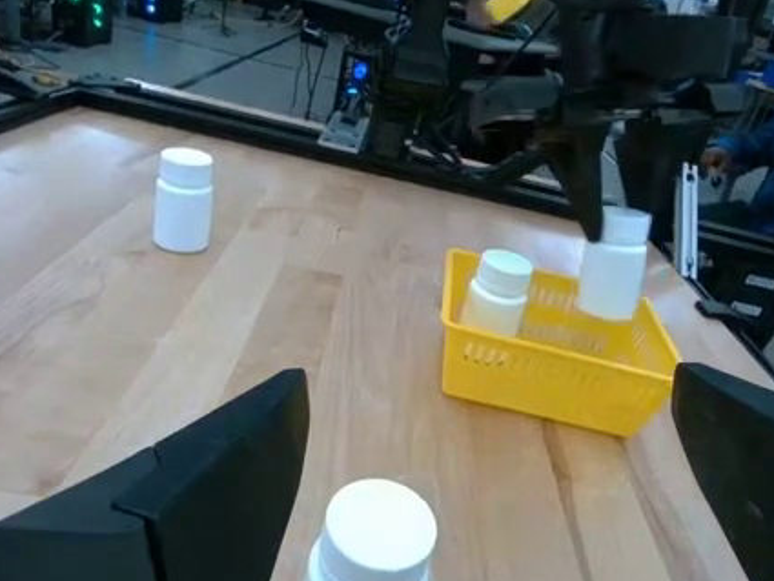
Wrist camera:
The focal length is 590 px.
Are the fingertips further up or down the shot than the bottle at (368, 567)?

up

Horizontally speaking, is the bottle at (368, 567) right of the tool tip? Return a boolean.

false

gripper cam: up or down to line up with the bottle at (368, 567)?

down

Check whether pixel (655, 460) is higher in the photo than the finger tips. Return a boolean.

false

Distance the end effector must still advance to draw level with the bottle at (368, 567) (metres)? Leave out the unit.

0.034

